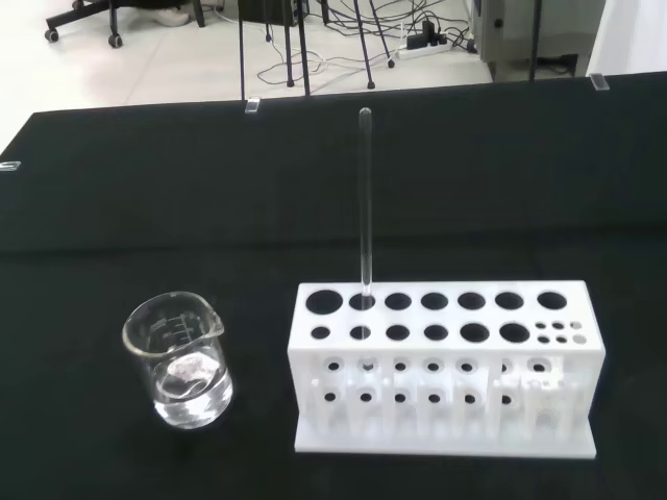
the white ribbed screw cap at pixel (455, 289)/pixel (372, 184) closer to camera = white ribbed screw cap not visible
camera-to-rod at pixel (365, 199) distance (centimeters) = 47
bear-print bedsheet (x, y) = no bear-print bedsheet visible
